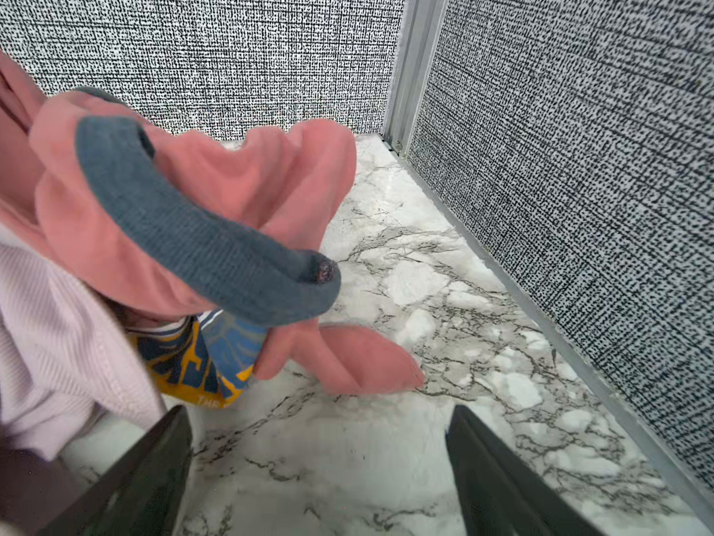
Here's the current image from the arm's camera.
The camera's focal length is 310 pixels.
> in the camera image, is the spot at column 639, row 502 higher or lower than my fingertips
lower
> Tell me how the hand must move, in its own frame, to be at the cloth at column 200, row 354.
6.1 centimeters to the left / 3.1 centimeters down / 5.9 centimeters forward
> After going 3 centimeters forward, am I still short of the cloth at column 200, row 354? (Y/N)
Y
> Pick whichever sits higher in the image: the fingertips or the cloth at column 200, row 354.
the cloth at column 200, row 354
